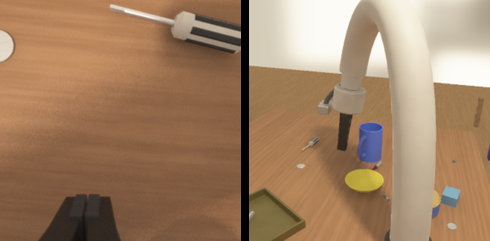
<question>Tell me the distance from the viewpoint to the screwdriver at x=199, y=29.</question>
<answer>I'd estimate 126mm.</answer>
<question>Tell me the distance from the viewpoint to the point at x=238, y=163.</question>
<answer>I'd estimate 144mm.</answer>
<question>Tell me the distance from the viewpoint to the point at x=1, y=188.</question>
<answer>I'd estimate 132mm.</answer>
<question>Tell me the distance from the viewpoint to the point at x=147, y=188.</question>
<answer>I'd estimate 139mm.</answer>
